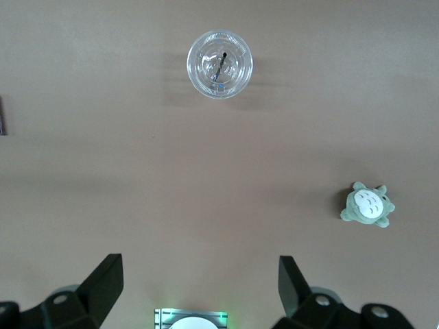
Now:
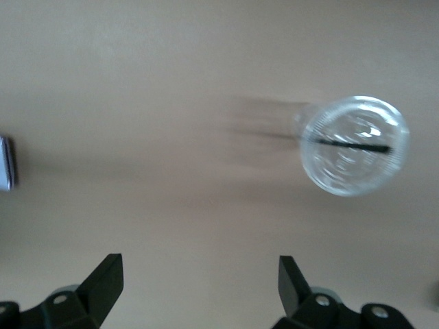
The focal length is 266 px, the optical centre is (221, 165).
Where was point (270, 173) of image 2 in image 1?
[195, 110]
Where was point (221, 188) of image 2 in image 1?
[161, 126]
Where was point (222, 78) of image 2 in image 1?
[151, 40]
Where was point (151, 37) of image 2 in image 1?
[98, 13]
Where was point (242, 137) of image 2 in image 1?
[171, 84]
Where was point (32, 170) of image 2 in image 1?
[17, 121]
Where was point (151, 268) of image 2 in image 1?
[115, 197]
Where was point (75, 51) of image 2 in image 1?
[43, 26]
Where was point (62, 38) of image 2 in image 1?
[32, 16]
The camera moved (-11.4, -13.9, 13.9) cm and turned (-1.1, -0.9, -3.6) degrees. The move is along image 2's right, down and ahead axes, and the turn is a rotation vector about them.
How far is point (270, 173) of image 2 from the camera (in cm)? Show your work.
Same point in image 1: (195, 110)
Lens distortion: small
Corrected for the turn = (195, 110) rotated by (1.1, 0.9, 3.6) degrees = (203, 103)
Parallax in y = 103 − 173 = -70 px
Pixels from centre = 103 − 165 = -62 px
Depth = (focal length × move down − pixels from centre × move ahead) ÷ parallax = (266 × (-13.9) − (-62) × 13.9) ÷ (-70) = (-3697.4 − (-861.8)) ÷ (-70) = -2835.6 ÷ (-70) = 40.5 cm
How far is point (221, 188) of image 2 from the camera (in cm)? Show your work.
Same point in image 1: (161, 126)
Lens distortion: small
Corrected for the turn = (161, 126) rotated by (1.1, 0.9, 3.6) degrees = (168, 117)
Parallax in y = 117 − 188 = -71 px
Pixels from centre = 117 − 165 = -48 px
Depth = (focal length × move down − pixels from centre × move ahead) ÷ parallax = (266 × (-13.9) − (-48) × 13.9) ÷ (-71) = (-3697.4 − (-667.2)) ÷ (-71) = -3030.2 ÷ (-71) = 42.7 cm
